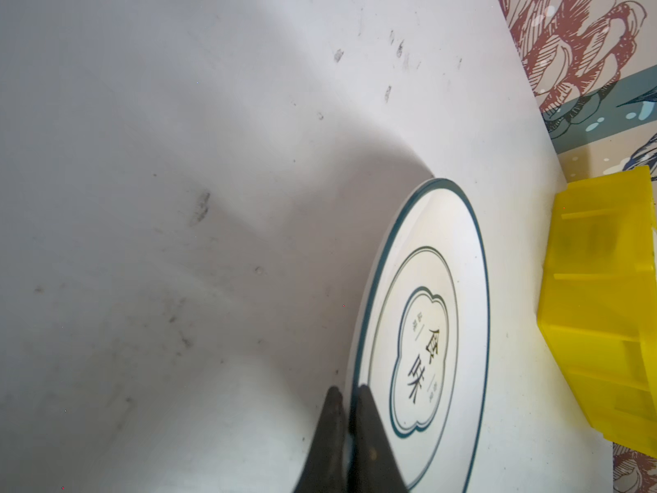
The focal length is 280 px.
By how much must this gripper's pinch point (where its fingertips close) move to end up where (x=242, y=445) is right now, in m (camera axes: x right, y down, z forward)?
(-0.037, 0.020, 0.011)

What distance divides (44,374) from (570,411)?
1.838 feet

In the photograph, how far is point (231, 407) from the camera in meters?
0.105

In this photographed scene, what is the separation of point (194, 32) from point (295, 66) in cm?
4.3

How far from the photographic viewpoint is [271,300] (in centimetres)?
11.6

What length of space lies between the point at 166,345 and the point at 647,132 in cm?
60.6

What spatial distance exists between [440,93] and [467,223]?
3.95 inches

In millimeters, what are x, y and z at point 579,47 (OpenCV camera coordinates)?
(313, -231, 319)

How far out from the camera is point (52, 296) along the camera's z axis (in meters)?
0.079

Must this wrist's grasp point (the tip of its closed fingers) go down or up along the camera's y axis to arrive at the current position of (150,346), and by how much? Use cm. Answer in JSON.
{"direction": "up", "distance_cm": 2.0}

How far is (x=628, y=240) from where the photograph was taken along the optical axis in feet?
0.928

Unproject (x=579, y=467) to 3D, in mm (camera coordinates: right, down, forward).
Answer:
(375, 308, 395)

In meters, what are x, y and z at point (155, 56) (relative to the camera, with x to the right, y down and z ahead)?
(-0.058, -0.060, 0.096)

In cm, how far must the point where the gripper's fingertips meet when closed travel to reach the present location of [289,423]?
3.7

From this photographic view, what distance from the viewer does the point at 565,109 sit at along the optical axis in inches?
14.91

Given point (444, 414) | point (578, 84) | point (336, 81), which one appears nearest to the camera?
point (336, 81)

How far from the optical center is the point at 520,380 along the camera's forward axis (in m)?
0.275

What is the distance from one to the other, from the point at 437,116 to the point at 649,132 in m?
0.414

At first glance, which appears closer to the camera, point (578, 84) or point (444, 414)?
point (444, 414)

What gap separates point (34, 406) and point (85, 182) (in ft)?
0.183

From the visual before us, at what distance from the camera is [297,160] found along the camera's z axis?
0.126 m

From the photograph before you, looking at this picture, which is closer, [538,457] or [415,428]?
[415,428]

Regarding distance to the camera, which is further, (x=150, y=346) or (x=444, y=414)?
(x=444, y=414)

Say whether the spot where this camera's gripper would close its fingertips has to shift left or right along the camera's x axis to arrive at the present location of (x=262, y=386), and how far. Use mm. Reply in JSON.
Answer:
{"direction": "left", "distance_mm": 31}

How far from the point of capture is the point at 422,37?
19.8 cm

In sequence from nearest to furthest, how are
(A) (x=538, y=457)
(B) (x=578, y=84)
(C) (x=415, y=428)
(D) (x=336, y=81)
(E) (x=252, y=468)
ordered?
1. (E) (x=252, y=468)
2. (D) (x=336, y=81)
3. (C) (x=415, y=428)
4. (A) (x=538, y=457)
5. (B) (x=578, y=84)

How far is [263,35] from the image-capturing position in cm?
12.0
